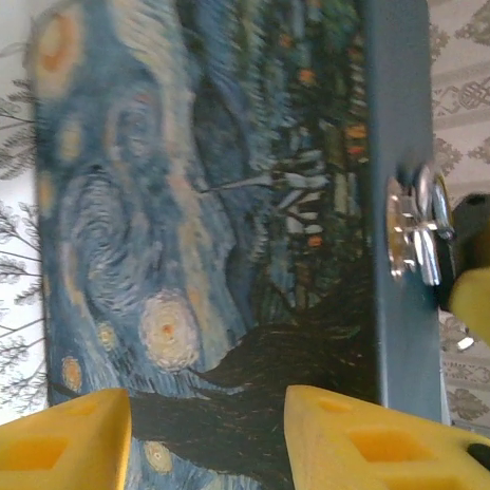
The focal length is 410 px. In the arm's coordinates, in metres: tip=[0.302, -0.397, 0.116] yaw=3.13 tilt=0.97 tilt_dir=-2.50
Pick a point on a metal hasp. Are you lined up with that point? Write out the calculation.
Metal hasp: at (407, 253)
Where the gripper would land if lowered straight down: (19, 358)
Offset right in the image ≈ 0.032 m
Offset up in the image ≈ 0.034 m
Image right, in the arm's axes = (cos(yaw), sin(yaw)) = (cos(3.13), sin(3.13)) = (-1.000, 0.012)
Image up, in the arm's axes = (-sin(yaw), cos(yaw)) = (-0.012, -1.000)
Move = offset right * image right + offset up * image up = 0.032 * (-1.000, 0.012) + 0.034 * (-0.012, -1.000) = (-0.032, -0.034) m
Target = tip + move = (0.302, -0.397) + (-0.032, -0.034) = (0.270, -0.431) m
Distance to move = sqrt((-0.032)^2 + (-0.034)^2) = 0.047 m
Lined up (within 0.02 m)? 0.047 >= 0.02, so no
